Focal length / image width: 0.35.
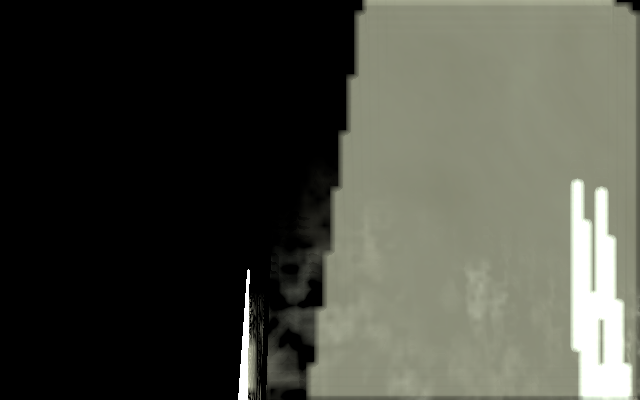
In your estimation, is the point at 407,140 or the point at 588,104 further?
the point at 588,104

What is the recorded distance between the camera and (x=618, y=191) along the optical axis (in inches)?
23.67

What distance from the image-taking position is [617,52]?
70.3cm

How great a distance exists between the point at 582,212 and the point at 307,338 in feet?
2.233

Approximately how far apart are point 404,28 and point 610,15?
0.786 meters

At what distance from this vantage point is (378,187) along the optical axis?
40.8 centimetres

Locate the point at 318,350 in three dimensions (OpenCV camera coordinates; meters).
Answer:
(-0.002, 0.216, 0.341)

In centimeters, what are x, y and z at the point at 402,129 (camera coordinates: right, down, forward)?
(15.3, -13.1, 44.1)

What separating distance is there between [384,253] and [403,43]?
412 mm

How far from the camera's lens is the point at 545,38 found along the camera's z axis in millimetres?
611

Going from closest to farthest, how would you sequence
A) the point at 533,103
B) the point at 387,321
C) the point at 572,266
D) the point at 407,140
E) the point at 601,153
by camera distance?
the point at 387,321 < the point at 407,140 < the point at 572,266 < the point at 533,103 < the point at 601,153

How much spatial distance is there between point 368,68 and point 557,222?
1.729ft

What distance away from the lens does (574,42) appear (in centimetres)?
64.6

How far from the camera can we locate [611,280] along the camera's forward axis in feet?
1.780

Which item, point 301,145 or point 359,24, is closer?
point 301,145

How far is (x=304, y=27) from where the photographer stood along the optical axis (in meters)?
0.414

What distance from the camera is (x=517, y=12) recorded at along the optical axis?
0.594 metres

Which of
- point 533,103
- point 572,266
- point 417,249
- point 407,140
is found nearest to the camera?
point 417,249

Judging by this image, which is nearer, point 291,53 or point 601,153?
point 291,53

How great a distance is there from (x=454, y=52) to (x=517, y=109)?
0.646 ft

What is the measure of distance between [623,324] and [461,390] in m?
0.466

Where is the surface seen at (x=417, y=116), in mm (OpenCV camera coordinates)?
(187, -160, 455)

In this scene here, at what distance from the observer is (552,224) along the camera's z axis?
1.691 feet
